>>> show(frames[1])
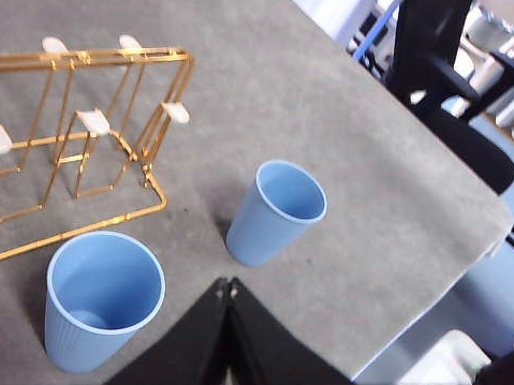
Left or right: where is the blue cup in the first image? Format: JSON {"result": "left"}
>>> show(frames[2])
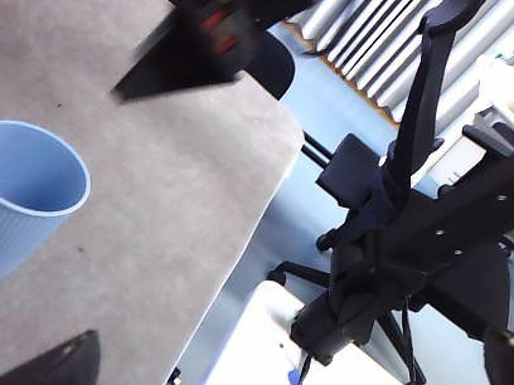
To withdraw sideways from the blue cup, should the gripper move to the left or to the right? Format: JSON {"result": "right"}
